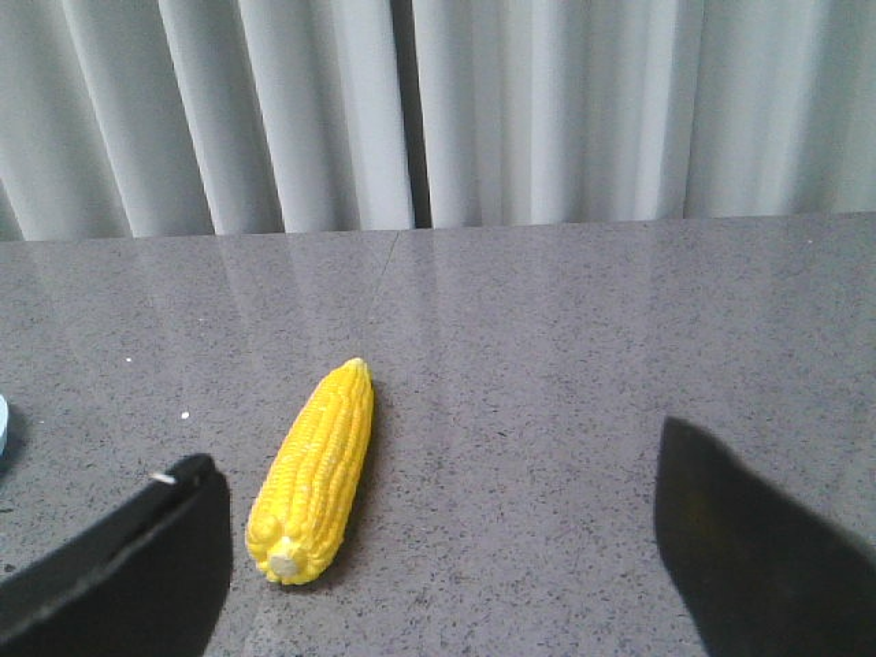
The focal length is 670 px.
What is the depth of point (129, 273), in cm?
73.0
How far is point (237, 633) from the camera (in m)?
0.336
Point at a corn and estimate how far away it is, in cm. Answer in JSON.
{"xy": [318, 470], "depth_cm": 36.5}
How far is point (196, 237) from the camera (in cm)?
80.3
